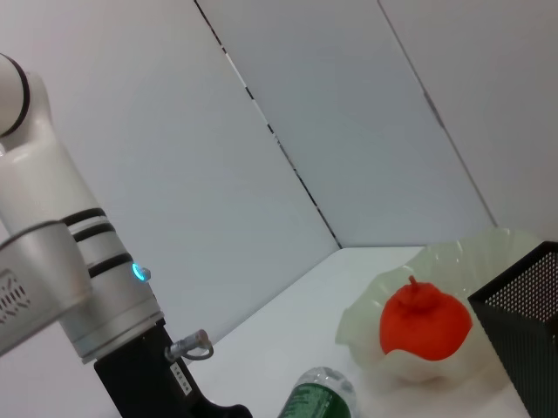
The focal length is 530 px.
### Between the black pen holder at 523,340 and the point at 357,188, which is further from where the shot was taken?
The point at 357,188

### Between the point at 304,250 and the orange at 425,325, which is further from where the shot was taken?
The point at 304,250

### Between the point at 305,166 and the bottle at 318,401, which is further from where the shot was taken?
The point at 305,166

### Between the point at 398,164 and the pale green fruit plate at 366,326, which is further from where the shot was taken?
The point at 398,164

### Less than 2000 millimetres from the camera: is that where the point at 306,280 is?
Yes

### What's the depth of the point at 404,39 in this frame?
0.596 metres

